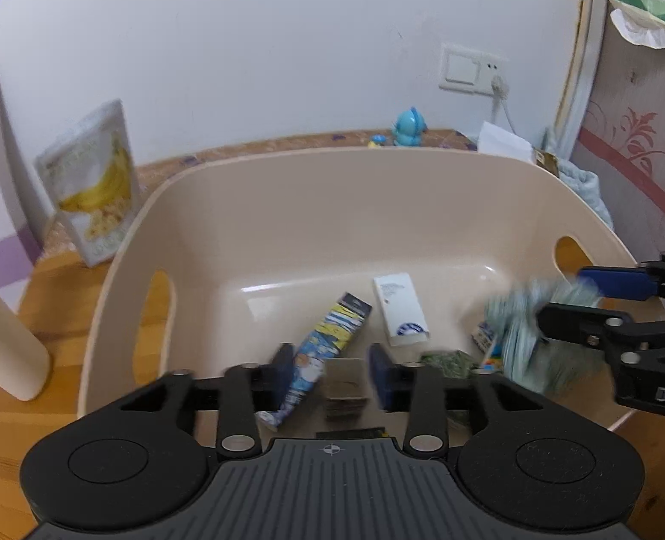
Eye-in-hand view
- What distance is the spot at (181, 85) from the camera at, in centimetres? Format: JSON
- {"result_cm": 38.8}
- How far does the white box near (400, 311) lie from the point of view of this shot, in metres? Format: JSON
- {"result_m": 0.239}
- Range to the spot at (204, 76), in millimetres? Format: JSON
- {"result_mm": 392}
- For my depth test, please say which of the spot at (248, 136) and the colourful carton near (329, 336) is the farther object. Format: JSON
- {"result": "spot at (248, 136)"}
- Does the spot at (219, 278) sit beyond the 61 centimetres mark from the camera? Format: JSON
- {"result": false}
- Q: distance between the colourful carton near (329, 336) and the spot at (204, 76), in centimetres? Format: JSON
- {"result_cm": 42.9}
